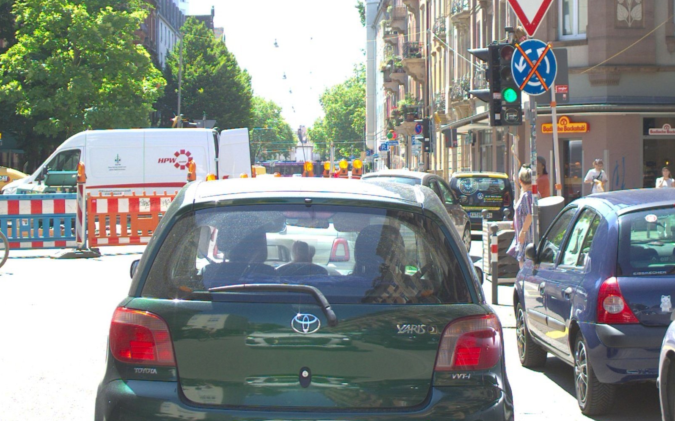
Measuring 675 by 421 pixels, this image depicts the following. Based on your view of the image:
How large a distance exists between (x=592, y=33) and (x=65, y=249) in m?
19.5

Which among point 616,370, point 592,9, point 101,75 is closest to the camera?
point 616,370

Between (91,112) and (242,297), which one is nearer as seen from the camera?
(242,297)

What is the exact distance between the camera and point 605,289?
9.32 metres

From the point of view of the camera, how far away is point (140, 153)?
37.9 meters

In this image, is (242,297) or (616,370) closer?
(242,297)

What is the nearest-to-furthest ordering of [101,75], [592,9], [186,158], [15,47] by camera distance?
[186,158]
[592,9]
[101,75]
[15,47]

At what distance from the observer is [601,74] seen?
40.3 meters

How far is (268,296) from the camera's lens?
556cm

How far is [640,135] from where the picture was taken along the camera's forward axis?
3993cm

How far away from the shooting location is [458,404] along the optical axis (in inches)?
207

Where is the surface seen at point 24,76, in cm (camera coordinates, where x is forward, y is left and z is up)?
(4947, 1071, 457)

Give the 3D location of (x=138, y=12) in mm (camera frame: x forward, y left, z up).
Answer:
(52319, 7208, 7119)

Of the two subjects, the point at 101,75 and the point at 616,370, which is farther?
the point at 101,75

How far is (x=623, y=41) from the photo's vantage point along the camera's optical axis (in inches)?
1570

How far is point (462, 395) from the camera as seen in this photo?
5.36 metres

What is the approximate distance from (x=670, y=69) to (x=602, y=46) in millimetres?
1950

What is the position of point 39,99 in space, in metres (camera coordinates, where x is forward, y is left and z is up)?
(45.10, 9.31, 3.47)

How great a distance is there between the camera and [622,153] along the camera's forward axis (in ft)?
131

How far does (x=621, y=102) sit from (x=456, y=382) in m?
35.6

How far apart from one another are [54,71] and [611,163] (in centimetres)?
1760

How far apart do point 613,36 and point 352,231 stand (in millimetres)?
33955

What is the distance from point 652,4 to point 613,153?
4.23m
